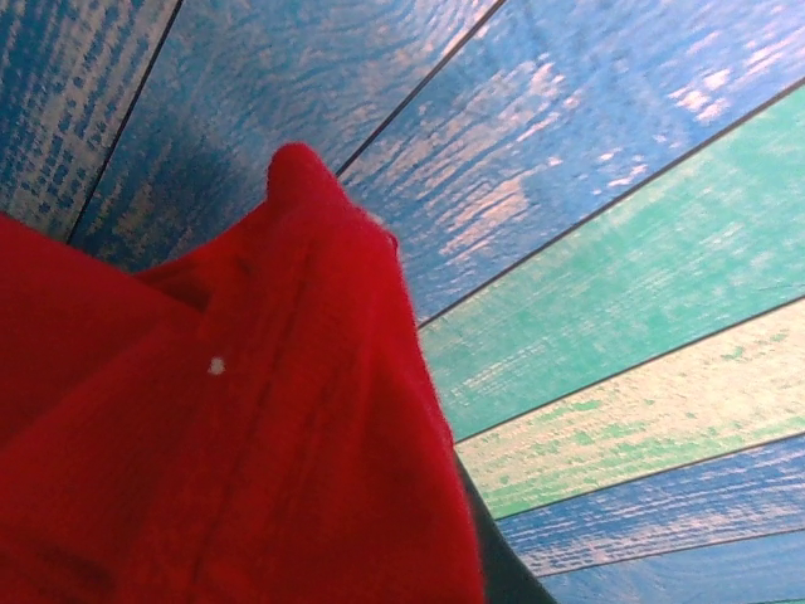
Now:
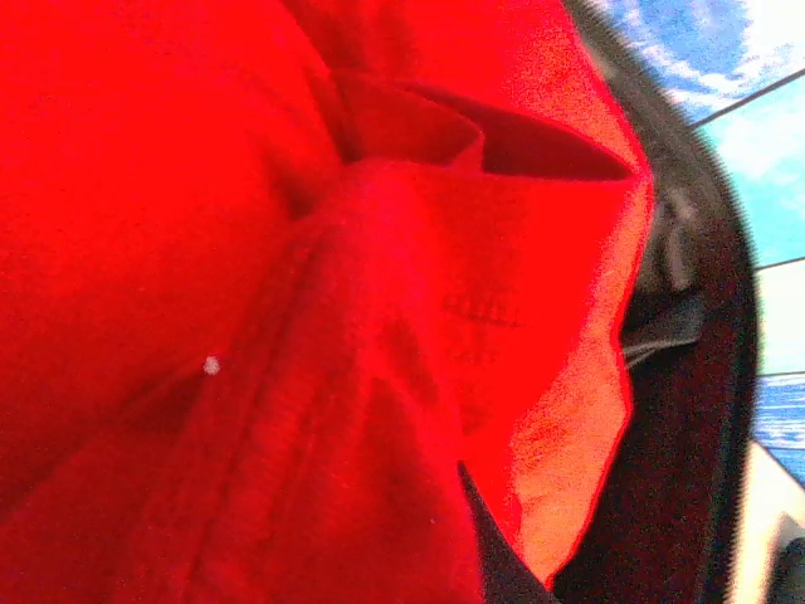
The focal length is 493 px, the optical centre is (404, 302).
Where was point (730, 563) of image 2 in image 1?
out of view
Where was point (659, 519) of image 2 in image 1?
out of view
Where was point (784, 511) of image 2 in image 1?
out of view
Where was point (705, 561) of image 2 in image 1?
out of view
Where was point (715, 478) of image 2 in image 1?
out of view
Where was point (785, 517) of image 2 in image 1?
out of view
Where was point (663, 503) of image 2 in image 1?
out of view
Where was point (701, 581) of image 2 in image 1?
out of view
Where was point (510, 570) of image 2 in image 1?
on the gripper
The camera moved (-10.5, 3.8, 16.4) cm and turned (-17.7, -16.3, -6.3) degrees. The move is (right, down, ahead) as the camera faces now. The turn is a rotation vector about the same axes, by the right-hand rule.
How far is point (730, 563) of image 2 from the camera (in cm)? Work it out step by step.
Same point in image 1: out of view, so can't triangulate
Depth ≈ 14.5 cm
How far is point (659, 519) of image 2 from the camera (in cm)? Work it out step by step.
Same point in image 1: out of view, so can't triangulate
Depth ≈ 16.3 cm
